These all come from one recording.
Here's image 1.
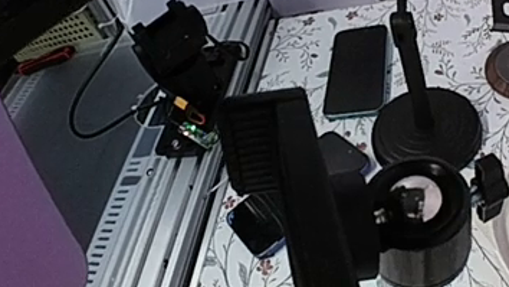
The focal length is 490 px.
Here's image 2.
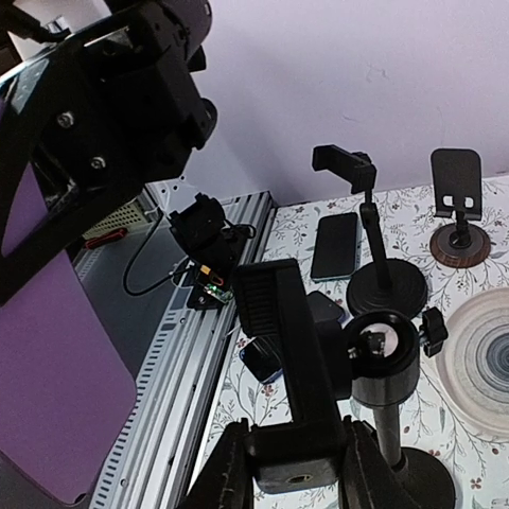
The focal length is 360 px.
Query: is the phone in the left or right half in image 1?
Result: Right.
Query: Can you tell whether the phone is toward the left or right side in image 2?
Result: Right.
